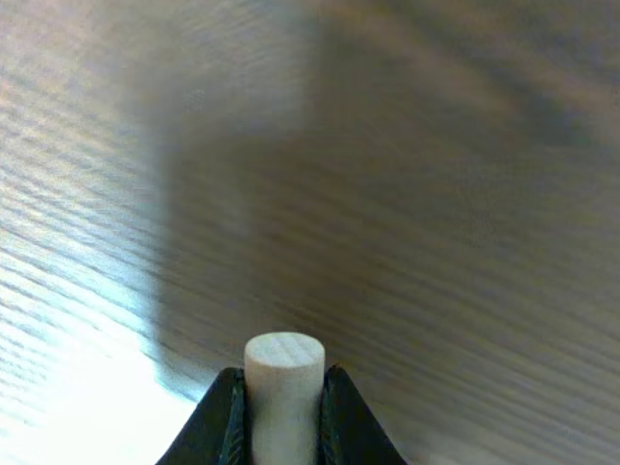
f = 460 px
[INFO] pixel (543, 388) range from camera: 116 mm
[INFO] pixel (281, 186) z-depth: 105 mm
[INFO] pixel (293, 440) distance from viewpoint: 84 mm
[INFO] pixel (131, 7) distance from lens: 97 mm
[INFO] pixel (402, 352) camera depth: 113 mm
